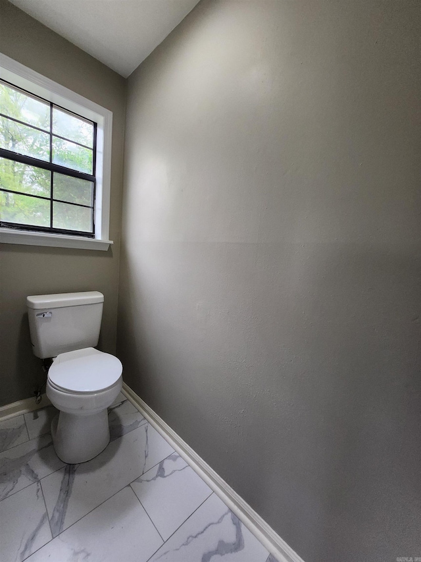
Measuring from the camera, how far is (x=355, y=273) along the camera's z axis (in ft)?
2.16

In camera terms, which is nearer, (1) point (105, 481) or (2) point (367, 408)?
(2) point (367, 408)

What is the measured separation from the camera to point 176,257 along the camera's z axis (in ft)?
4.02

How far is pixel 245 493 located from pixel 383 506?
56cm

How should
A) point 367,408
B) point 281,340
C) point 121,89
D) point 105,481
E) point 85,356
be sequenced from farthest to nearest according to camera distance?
point 121,89 → point 85,356 → point 105,481 → point 281,340 → point 367,408

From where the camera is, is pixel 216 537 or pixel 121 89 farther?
pixel 121 89

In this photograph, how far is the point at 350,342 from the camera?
669 millimetres

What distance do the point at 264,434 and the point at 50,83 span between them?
89.7 inches

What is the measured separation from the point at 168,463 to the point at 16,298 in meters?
1.35

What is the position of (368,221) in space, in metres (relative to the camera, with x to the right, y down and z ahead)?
(0.48, -0.18, 0.64)

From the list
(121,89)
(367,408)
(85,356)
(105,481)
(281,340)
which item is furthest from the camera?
(121,89)

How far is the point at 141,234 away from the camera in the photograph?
1.49 m

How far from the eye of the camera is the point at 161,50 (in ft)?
4.30

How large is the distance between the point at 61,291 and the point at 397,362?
5.99 feet

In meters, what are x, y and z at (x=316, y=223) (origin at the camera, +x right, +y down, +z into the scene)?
(0.37, -0.20, 0.73)

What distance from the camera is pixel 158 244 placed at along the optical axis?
1349 millimetres

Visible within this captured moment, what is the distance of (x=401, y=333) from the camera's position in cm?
59

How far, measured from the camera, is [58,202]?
4.93ft

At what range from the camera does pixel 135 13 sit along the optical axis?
1160mm

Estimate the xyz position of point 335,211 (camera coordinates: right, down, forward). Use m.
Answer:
(0.41, -0.23, 0.69)

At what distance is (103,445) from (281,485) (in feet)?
3.16

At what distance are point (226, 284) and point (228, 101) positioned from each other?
0.84 m
